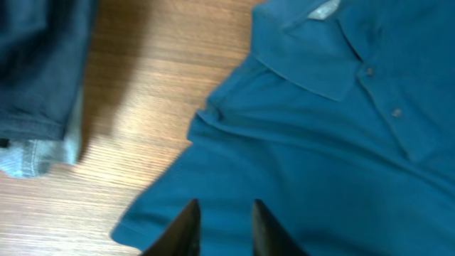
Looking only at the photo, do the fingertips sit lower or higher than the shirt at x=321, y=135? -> lower
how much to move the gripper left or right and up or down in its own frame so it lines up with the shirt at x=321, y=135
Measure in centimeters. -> right 10.9 centimeters, then down 5.2 centimeters
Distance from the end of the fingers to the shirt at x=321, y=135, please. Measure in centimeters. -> roughly 20.4 centimeters
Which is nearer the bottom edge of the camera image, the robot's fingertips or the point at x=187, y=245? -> the point at x=187, y=245
